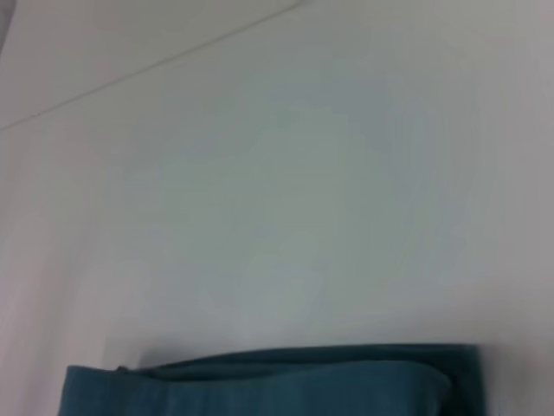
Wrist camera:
dist the point at (93, 123) to the point at (83, 37), in cm? Return JSON.
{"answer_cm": 14.7}
Which is nearer to us in this shot, the point at (502, 47) or the point at (150, 367)? Return JSON.
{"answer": "point at (502, 47)"}
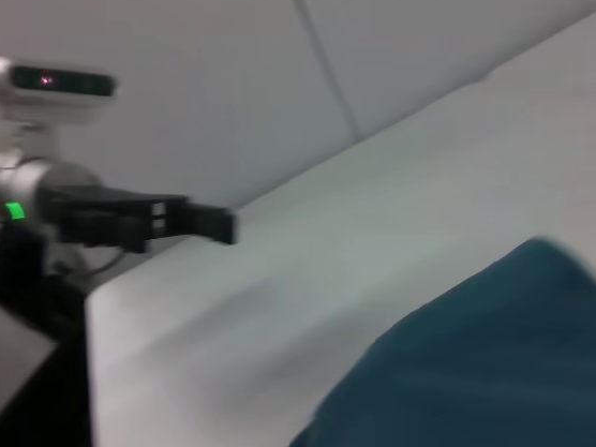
dist the point at (337, 158) to the point at (146, 178), in cm? Return JSON.
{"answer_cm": 24.9}
Which is nearer to us in this shot, the point at (337, 158) or the point at (108, 319)? Return JSON.
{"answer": "point at (108, 319)"}
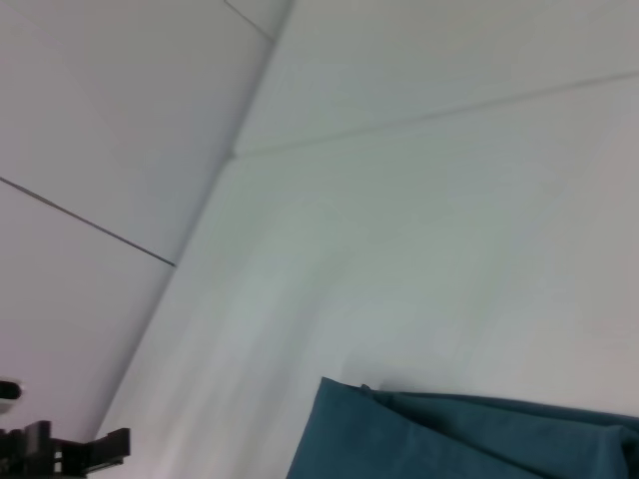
dist the point at (534, 261) to the point at (257, 163), in cm? Return JSON.
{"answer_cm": 49.8}
Which is nearer to us in this shot, the point at (257, 163) or the point at (534, 261)? Return JSON.
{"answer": "point at (534, 261)"}
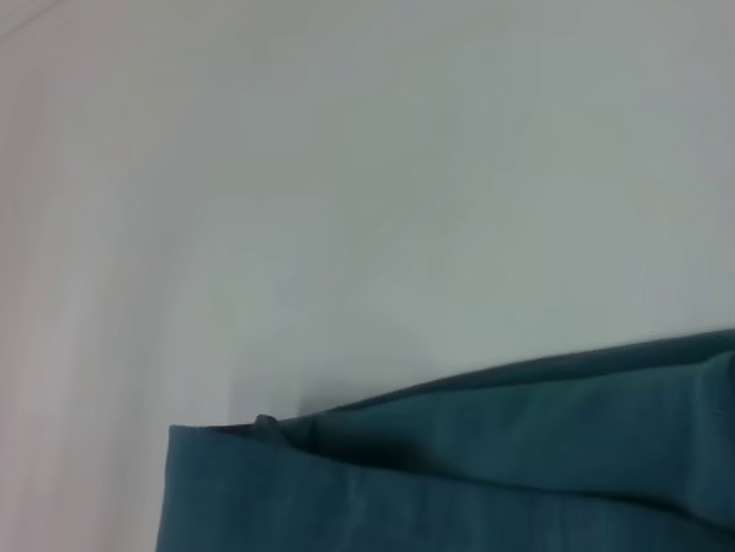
dist the point at (272, 202) to the point at (35, 59), in cm? Return JSON.
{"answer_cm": 32.8}
Which is nearer to us in this shot, the point at (578, 402) or the point at (272, 202)? Return JSON.
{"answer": "point at (578, 402)"}
